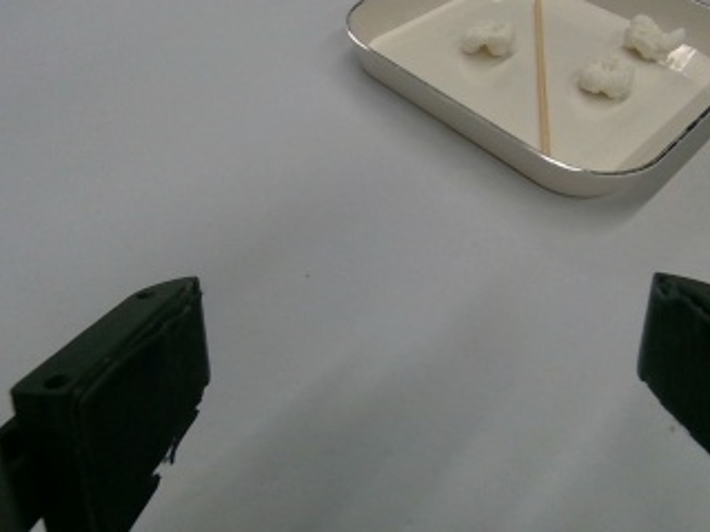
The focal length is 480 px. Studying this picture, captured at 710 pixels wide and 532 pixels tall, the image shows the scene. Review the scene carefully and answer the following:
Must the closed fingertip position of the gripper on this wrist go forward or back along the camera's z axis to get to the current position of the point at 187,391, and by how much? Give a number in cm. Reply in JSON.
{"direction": "back", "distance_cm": 2.9}

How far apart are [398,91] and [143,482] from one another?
0.603ft

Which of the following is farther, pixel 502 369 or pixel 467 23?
pixel 467 23

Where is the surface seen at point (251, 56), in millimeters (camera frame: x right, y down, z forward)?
(-50, -101, 234)

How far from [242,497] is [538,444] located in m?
0.078

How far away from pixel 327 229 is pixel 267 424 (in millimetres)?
70

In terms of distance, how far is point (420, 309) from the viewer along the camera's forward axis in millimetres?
152

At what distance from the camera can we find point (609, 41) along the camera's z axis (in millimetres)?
236

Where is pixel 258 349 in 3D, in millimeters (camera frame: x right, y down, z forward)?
(-29, 25, 145)

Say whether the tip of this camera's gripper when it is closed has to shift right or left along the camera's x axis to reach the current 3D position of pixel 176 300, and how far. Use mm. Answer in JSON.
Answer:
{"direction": "left", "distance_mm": 44}

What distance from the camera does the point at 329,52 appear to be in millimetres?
235

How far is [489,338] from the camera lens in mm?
146

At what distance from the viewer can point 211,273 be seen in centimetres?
16.1

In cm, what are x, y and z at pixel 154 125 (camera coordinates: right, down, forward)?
(-8.4, -5.9, 20.5)

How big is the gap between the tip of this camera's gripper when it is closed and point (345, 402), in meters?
0.041

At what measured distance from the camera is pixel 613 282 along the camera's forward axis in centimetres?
15.7

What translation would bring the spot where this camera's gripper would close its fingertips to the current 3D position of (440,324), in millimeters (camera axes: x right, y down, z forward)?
(13, 11, 36)

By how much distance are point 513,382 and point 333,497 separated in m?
0.059

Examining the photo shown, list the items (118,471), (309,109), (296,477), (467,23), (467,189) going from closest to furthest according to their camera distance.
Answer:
1. (118,471)
2. (296,477)
3. (467,189)
4. (309,109)
5. (467,23)

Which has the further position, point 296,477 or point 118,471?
point 296,477

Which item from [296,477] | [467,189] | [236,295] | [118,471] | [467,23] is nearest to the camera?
[118,471]

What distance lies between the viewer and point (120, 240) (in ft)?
0.555

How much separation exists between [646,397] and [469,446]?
0.055 metres

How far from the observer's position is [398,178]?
18.6cm

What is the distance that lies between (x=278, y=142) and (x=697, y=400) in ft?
0.546

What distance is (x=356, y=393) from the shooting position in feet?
0.448

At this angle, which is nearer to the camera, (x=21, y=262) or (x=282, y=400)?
(x=282, y=400)
